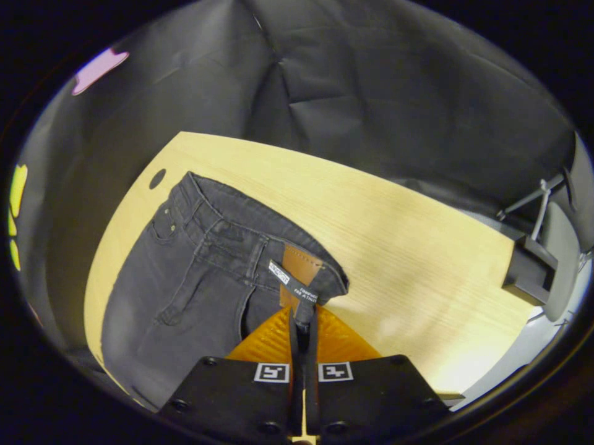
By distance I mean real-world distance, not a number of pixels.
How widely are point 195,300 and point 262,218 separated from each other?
5.10 inches

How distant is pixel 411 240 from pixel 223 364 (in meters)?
0.17

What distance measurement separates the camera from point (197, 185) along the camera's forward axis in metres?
0.26

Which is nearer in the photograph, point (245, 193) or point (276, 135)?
point (245, 193)

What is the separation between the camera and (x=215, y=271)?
7.70 inches

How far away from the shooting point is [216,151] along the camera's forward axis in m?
0.30

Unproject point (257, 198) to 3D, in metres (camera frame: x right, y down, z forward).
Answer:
(-0.046, -0.032, 0.225)

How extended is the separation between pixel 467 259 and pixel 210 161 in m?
0.38

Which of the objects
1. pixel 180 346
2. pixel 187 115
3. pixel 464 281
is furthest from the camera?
pixel 187 115

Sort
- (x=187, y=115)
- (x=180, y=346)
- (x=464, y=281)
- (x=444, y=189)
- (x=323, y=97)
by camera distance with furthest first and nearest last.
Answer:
(x=444, y=189)
(x=323, y=97)
(x=187, y=115)
(x=180, y=346)
(x=464, y=281)

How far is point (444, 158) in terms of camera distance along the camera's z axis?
0.65 metres

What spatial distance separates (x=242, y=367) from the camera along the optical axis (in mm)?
59

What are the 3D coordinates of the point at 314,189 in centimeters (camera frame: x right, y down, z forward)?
(1.8, -4.0, 20.8)

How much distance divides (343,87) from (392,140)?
0.33 meters

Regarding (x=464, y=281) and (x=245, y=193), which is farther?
(x=245, y=193)

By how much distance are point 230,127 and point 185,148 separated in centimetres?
21.5

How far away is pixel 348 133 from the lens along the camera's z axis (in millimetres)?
721

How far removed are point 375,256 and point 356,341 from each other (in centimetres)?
8.9

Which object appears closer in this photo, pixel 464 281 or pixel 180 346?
pixel 464 281

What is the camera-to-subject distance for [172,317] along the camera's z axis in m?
0.18

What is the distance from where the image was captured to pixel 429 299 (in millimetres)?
127

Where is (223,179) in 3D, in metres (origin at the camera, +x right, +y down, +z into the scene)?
(-0.104, -0.069, 0.260)

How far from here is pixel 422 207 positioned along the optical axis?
0.16 meters
